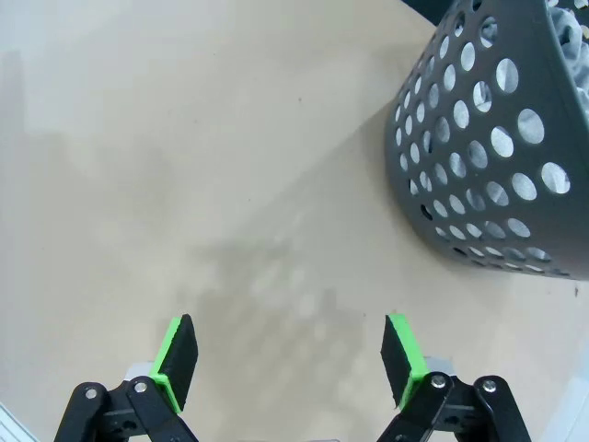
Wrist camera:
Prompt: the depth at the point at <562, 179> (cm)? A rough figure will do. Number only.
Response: 10

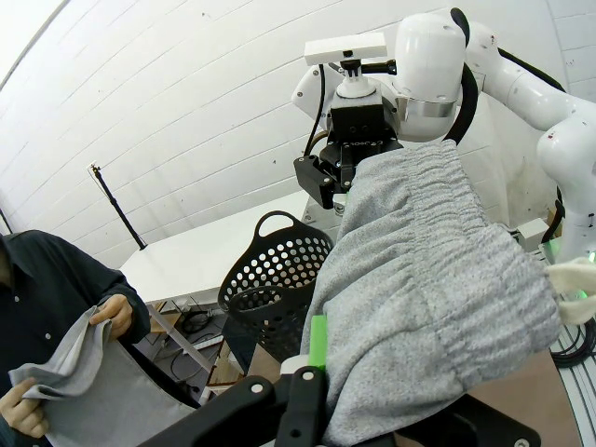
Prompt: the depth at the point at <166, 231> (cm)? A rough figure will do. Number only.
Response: 213

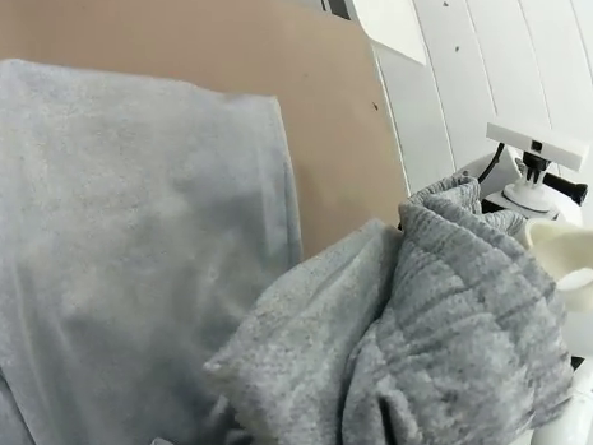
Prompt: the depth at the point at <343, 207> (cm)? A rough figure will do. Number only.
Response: 51

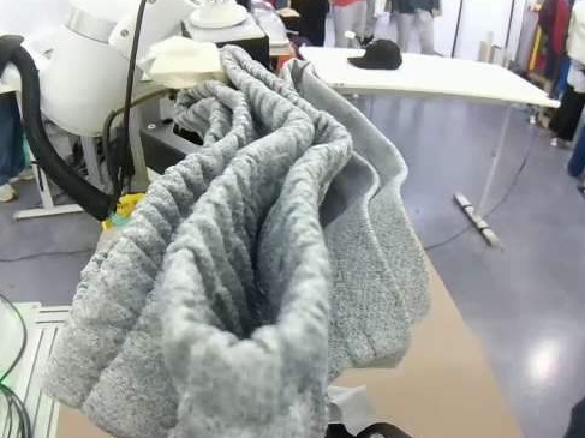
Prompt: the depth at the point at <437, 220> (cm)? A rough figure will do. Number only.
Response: 234

